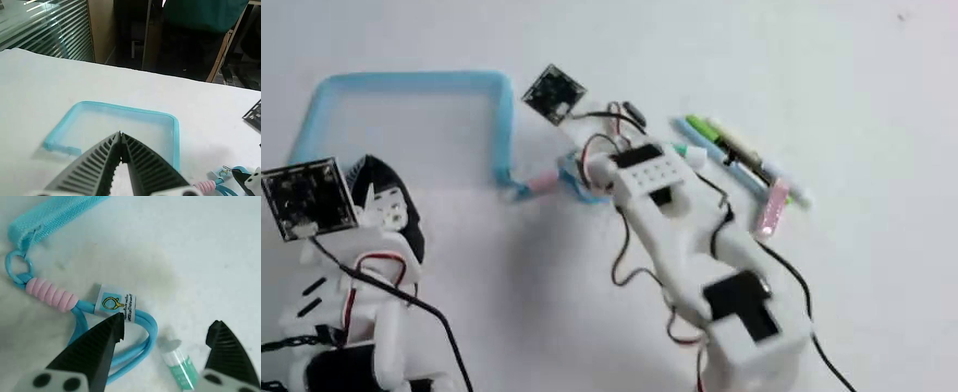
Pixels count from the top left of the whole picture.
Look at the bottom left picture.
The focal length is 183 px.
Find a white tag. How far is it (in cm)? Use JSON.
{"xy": [114, 303], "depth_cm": 16.2}
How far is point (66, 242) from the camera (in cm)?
16.8
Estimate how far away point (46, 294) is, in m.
0.148
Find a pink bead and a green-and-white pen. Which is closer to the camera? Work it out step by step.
Pink bead: pixel (50, 295), depth ≈ 14.8 cm
Green-and-white pen: pixel (177, 370), depth ≈ 17.3 cm
Depths: 14.8 < 17.3
Closer: pink bead
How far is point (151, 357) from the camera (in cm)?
17.9
